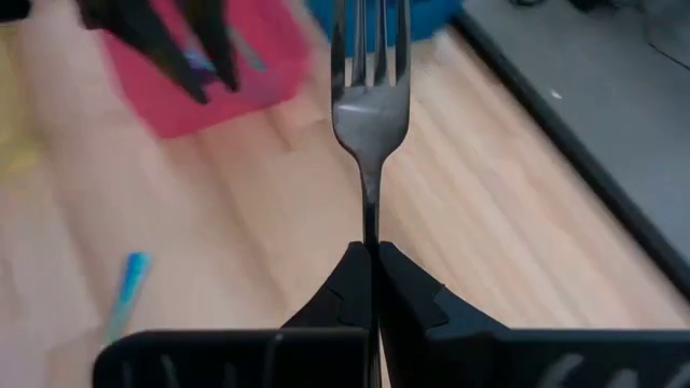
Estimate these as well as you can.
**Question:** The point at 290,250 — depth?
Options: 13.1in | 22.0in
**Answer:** 13.1in

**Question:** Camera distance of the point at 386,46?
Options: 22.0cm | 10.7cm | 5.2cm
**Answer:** 10.7cm

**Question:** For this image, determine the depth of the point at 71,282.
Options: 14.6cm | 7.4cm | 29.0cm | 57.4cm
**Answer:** 29.0cm

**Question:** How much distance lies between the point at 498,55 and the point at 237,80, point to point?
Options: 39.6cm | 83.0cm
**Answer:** 39.6cm

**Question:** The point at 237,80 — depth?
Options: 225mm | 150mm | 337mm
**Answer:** 225mm

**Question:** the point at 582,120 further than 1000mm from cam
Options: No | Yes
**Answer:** Yes

